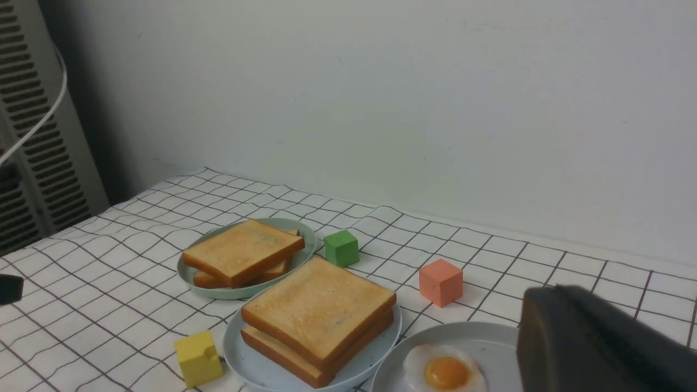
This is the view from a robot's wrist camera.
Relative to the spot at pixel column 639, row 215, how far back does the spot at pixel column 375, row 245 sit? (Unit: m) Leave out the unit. 0.11
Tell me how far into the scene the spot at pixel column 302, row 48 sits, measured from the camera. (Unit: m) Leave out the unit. 0.78
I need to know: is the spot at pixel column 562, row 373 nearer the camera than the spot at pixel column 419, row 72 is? yes
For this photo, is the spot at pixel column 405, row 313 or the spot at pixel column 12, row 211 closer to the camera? spot at pixel column 405, row 313
